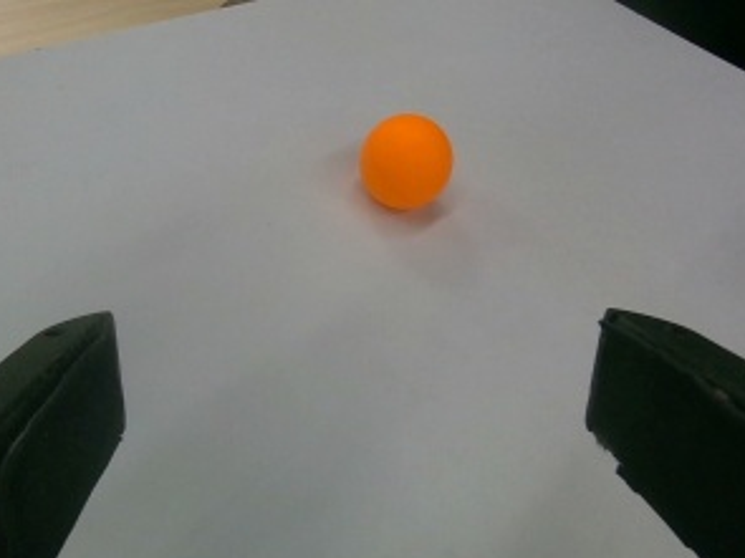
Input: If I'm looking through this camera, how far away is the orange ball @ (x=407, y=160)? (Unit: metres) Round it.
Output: Around 0.22 metres.
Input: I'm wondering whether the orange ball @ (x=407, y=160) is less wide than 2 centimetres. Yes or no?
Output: no
